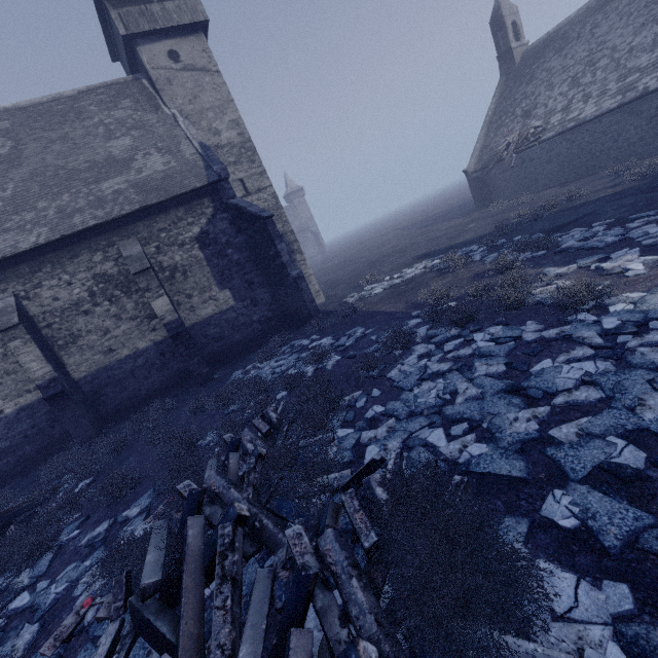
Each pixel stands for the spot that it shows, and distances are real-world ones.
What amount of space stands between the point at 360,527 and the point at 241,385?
7431 millimetres

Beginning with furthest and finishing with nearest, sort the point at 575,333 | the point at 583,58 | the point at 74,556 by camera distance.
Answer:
the point at 583,58 → the point at 74,556 → the point at 575,333

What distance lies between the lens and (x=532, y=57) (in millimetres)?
23047

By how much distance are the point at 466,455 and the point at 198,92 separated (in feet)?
60.1

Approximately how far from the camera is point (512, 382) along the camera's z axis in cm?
486

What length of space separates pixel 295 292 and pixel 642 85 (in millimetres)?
19180

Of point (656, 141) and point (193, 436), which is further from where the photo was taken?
point (656, 141)

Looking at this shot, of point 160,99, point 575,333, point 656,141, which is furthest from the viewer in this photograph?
point 656,141

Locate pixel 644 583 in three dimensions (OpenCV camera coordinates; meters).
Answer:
(2.23, 1.80, 2.33)

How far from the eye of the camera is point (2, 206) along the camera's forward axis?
39.0 ft

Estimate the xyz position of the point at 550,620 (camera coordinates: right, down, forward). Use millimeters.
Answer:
(1568, 2063, 2328)

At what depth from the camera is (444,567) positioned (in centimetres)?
267

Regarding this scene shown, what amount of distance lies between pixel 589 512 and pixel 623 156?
22.3 meters

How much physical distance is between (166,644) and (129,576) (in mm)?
1358

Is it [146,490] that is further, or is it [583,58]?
[583,58]

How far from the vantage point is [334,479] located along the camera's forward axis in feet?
14.5

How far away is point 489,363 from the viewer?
18.2 ft

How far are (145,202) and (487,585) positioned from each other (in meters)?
14.3

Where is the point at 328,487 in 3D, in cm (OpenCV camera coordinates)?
(-1, 205, 425)

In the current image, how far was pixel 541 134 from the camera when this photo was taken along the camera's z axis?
20.1 metres

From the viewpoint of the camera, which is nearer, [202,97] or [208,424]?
[208,424]

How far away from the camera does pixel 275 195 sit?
1683cm

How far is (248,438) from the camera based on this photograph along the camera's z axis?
596cm
